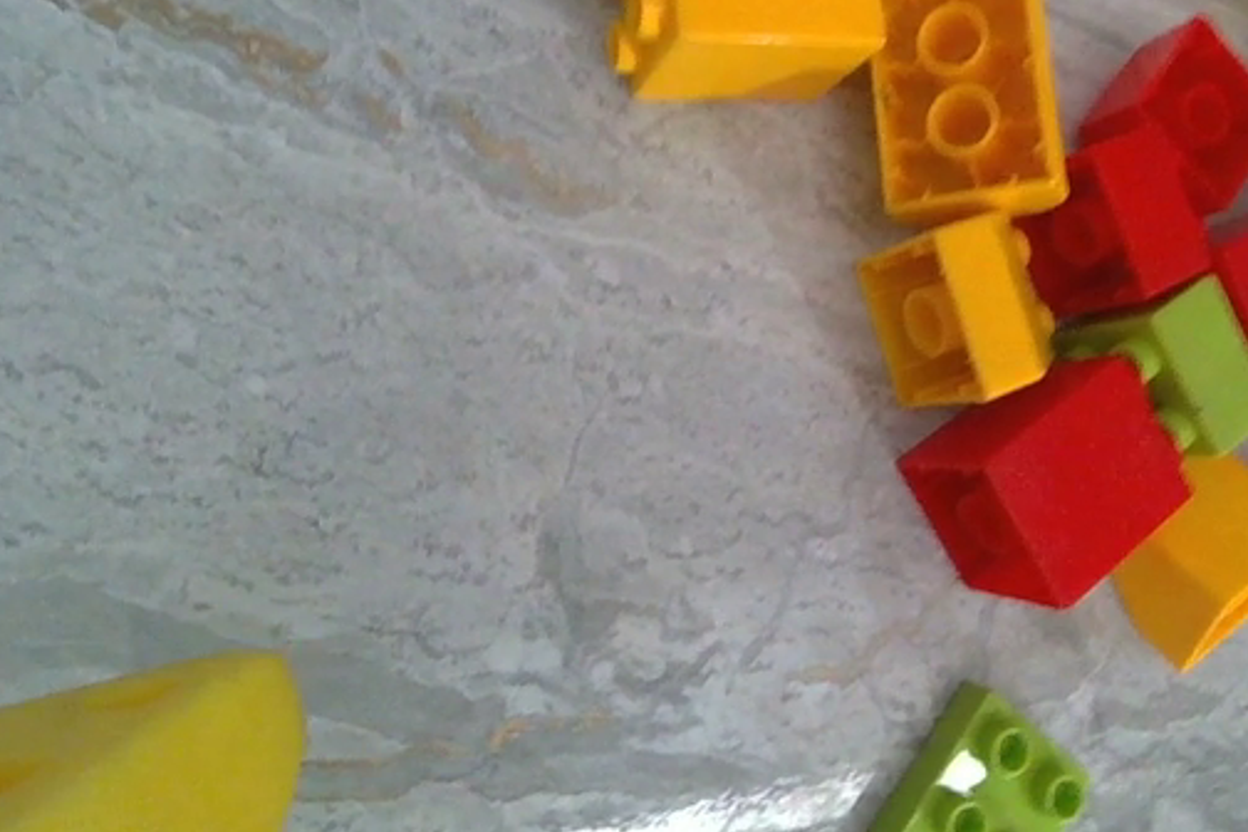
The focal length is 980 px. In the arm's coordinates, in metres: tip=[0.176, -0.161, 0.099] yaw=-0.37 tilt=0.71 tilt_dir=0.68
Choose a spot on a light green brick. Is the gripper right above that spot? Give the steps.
Light green brick: at (1189, 347)
Spot straight below the gripper: (589, 611)
Offset right in the image ≈ 0.109 m
Offset up in the image ≈ 0.049 m
Image right, in the arm's axes = (cos(yaw), sin(yaw)) = (cos(-0.37), sin(-0.37)) = (0.932, -0.362)
Image up, in the arm's axes = (-sin(yaw), cos(yaw)) = (0.362, 0.932)
Move = offset right × image right + offset up × image up = 0.109 × (0.932, -0.362) + 0.049 × (0.362, 0.932) = (0.119, 0.006) m
Goal = tip + move = (0.176, -0.161) + (0.119, 0.006) = (0.295, -0.155) m
Length of the move = √(0.119² + 0.006²) = 0.119 m
Lined up (within 0.02 m)? 0.119 ≥ 0.02, so no
